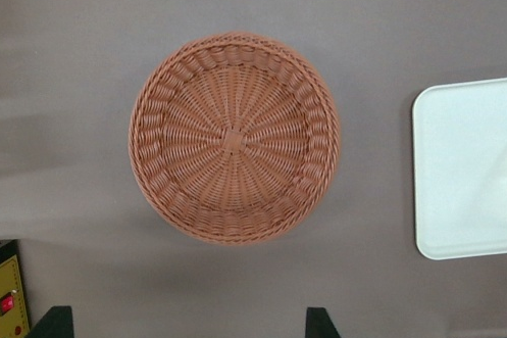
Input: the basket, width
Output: ~28.9 cm
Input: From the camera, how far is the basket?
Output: ~58.6 cm
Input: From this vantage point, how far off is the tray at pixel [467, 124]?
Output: ~58.1 cm
